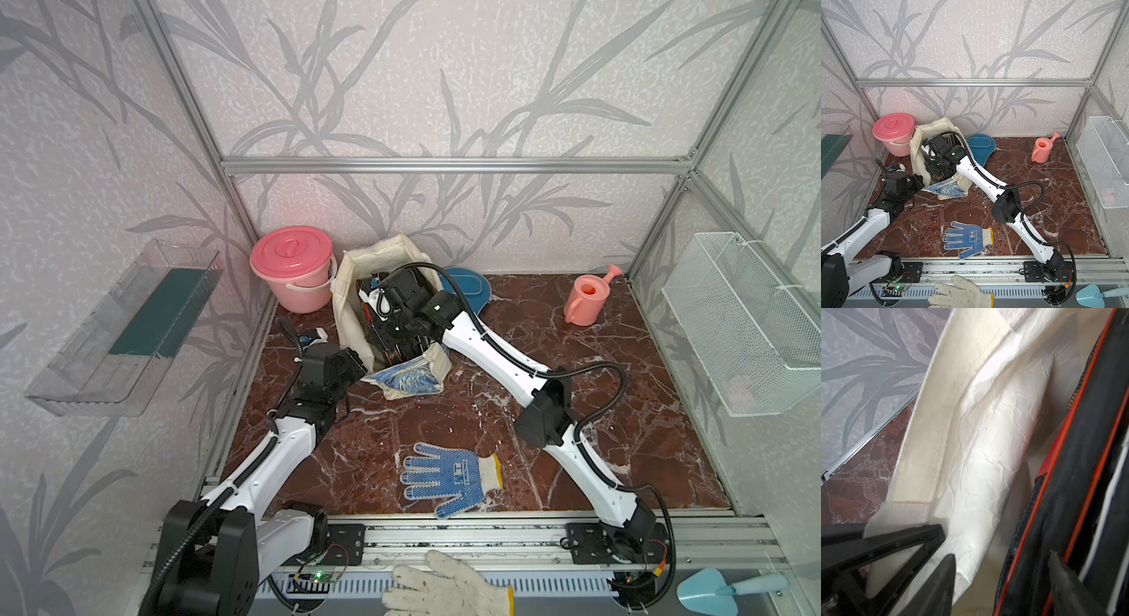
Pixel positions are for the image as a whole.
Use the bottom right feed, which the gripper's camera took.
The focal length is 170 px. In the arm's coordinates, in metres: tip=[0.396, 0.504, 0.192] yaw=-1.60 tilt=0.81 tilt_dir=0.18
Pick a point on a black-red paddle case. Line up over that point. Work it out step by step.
Black-red paddle case: pixel (1067, 472)
Where the gripper would land: (1008, 556)
Error right in the image ~ 0.039 m
Error up in the image ~ 0.045 m
Image right, in the arm's axes = (cos(yaw), sin(yaw)) = (cos(-1.60), sin(-1.60)) = (-0.029, -1.000)
Image up, in the arm's axes = (-sin(yaw), cos(yaw)) = (1.000, -0.029)
Move = error right * image right + error up * image up = 0.039 * (-0.029, -1.000) + 0.045 * (1.000, -0.029) = (0.044, -0.040) m
Target = tip + move = (0.396, 0.504) + (0.044, -0.040) = (0.440, 0.464) m
Distance to move = sqrt(0.044**2 + (-0.040)**2) = 0.059 m
Already lined up (within 0.02 m)? 0.059 >= 0.02, so no
